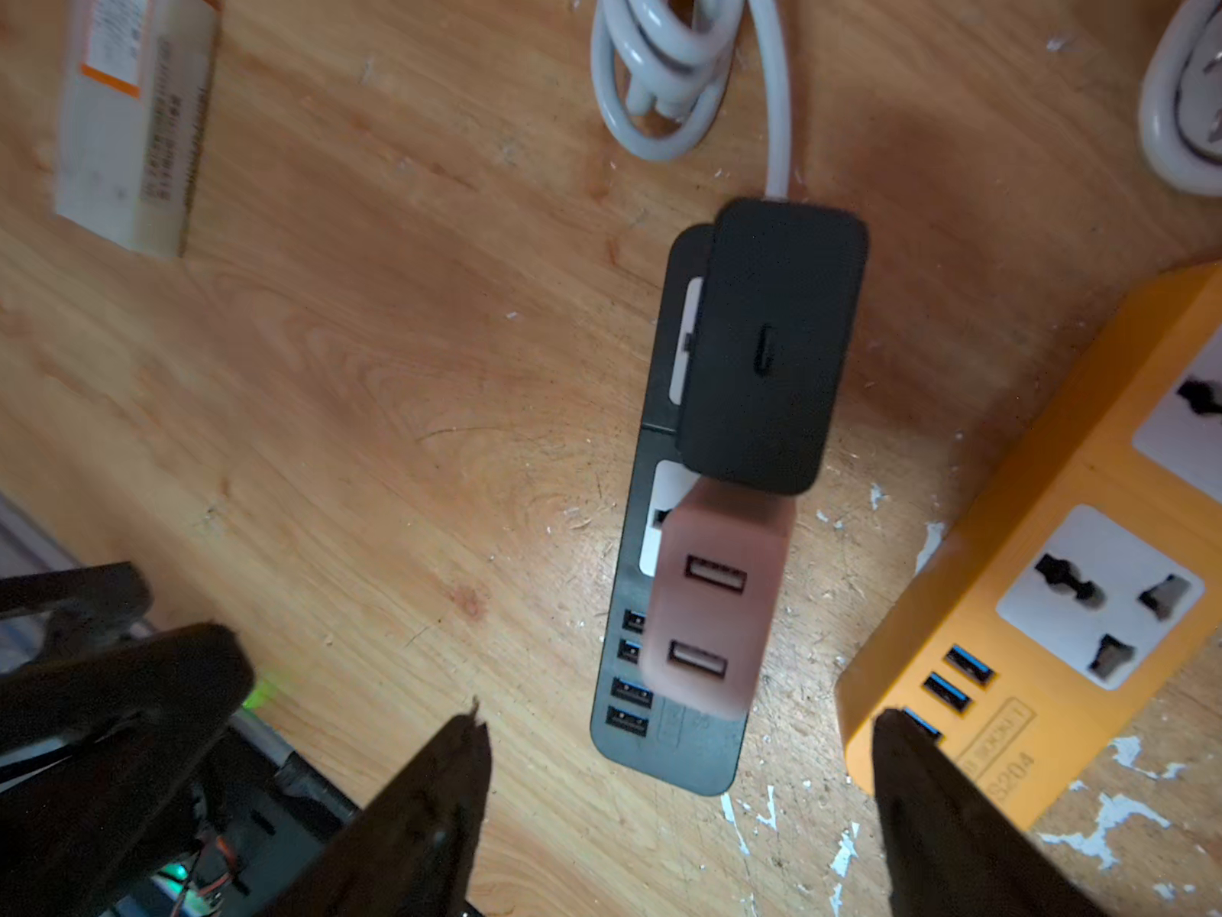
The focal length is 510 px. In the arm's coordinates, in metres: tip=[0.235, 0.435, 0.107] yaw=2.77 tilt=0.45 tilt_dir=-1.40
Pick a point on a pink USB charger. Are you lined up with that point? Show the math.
Pink USB charger: pixel (714, 603)
Spot straight below the gripper: (695, 699)
Gap right in the image ≈ 0.004 m
Gap up in the image ≈ 0.021 m
Image right, in the arm's axes = (cos(yaw), sin(yaw)) = (cos(2.77), sin(2.77)) = (-0.932, 0.363)
Image up, in the arm's axes = (-sin(yaw), cos(yaw)) = (-0.363, -0.932)
Move = gap right · image right + gap up · image up = 0.004 · (-0.932, 0.363) + 0.021 · (-0.363, -0.932) = (-0.011, -0.018) m
New position = tip + move = (0.235, 0.435) + (-0.011, -0.018) = (0.224, 0.417) m
Distance to move = √((-0.011)² + (-0.018)²) = 0.021 m
Lined up (within 0.02 m)? 0.021 ≥ 0.02, so no
